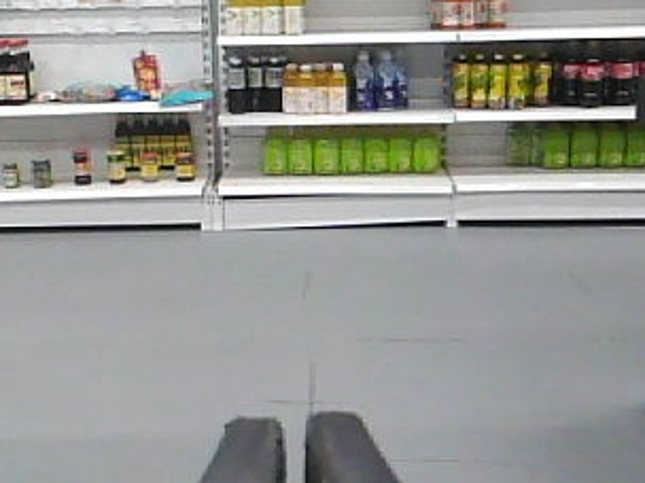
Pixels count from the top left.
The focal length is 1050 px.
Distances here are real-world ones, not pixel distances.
> If I drew a straight line from the point at column 204, row 9 to the point at column 317, row 253, how long would it be?
about 1.14 metres
> Which lies at the greater depth: the point at column 559, row 234 or the point at column 368, row 329?
the point at column 559, row 234
> Compute the depth of the point at column 98, row 346 in camera coordinates.
about 2.82 metres
> Please report the distance between the lens and the point at column 155, row 284.
about 3.33 metres
> What's the camera's distance to the point at column 567, row 37?
about 3.90 metres
